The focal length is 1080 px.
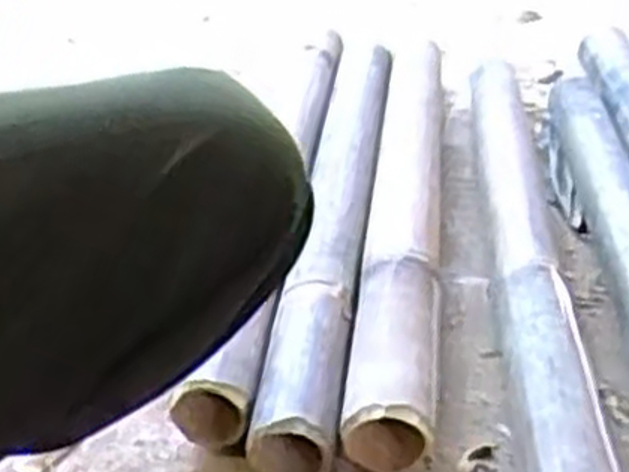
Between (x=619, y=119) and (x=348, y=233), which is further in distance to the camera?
(x=619, y=119)

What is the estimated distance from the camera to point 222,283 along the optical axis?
43.2 cm

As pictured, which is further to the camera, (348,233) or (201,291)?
(348,233)

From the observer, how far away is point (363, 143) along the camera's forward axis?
0.96 m

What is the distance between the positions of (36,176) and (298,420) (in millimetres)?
278

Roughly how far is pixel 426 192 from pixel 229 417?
28.9 cm

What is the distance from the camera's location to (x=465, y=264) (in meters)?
0.86

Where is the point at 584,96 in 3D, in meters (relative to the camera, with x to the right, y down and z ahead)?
(0.258, -0.133, 1.017)

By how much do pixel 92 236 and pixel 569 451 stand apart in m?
0.32

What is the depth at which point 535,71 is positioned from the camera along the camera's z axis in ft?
3.89

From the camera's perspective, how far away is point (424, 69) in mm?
1093

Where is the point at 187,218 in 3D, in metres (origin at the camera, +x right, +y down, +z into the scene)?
(-0.049, -0.007, 0.427)

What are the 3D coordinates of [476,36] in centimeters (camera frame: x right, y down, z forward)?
(17.5, -21.4, 115.5)

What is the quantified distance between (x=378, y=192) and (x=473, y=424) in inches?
9.37

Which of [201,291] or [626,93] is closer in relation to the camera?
[201,291]

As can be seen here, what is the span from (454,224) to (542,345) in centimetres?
26.8

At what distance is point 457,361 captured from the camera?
782mm

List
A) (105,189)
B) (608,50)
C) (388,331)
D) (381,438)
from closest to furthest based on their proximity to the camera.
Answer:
(105,189), (381,438), (388,331), (608,50)

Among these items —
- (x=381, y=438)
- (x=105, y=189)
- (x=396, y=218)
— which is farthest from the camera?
(x=396, y=218)

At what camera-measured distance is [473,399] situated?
2.423ft

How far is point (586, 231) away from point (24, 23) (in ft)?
3.32

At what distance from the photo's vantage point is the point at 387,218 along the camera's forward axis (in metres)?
0.83

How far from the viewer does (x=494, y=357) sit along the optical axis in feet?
2.49
